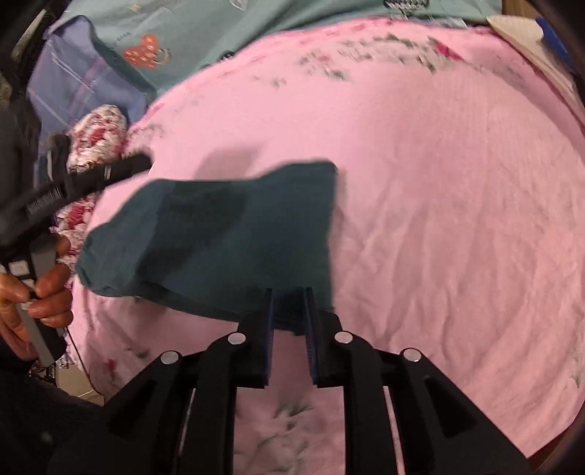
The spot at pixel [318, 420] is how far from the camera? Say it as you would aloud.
ten centimetres

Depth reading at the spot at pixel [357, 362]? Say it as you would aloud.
six centimetres

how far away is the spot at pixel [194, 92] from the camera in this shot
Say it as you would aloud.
forty-eight centimetres

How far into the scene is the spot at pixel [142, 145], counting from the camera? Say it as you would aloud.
forty-eight centimetres

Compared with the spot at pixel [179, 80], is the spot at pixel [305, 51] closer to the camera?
yep

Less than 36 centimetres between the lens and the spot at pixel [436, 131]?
yep

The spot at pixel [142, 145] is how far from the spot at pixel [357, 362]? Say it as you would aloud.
sixty-six centimetres

